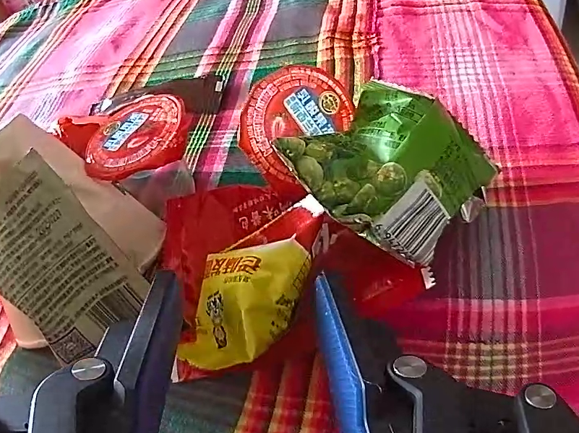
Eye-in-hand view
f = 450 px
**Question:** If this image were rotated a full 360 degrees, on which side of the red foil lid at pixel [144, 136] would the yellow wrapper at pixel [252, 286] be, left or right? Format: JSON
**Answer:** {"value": "right"}

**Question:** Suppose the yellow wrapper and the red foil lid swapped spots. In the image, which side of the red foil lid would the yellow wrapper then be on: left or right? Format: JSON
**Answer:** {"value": "left"}

